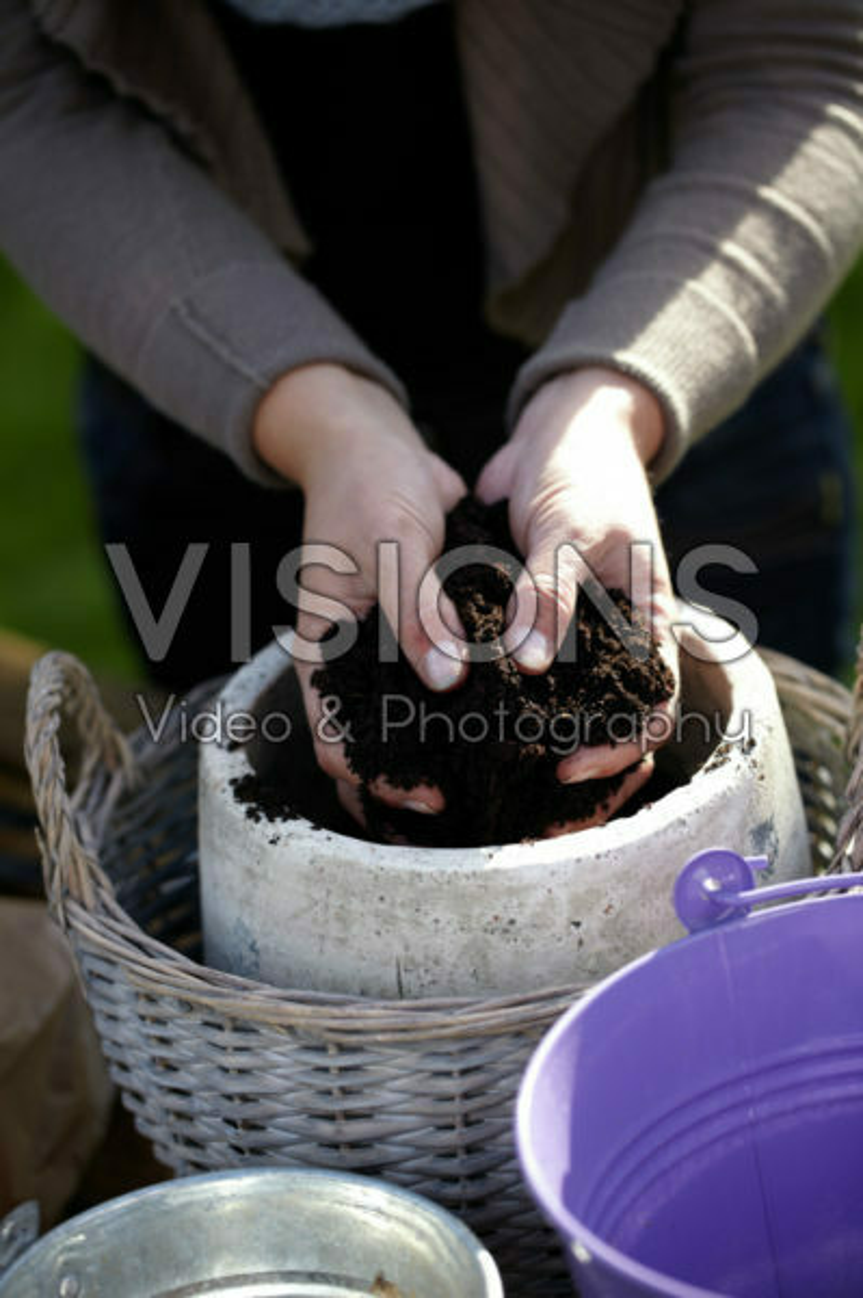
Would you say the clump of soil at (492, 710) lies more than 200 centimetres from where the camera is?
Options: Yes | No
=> No
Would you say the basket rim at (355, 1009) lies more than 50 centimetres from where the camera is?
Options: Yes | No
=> Yes
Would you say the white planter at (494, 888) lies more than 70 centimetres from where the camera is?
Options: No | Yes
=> Yes
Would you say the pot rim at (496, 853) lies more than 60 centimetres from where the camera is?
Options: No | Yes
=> Yes
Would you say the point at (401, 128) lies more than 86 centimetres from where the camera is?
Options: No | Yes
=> Yes
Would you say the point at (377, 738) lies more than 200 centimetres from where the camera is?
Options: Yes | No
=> No
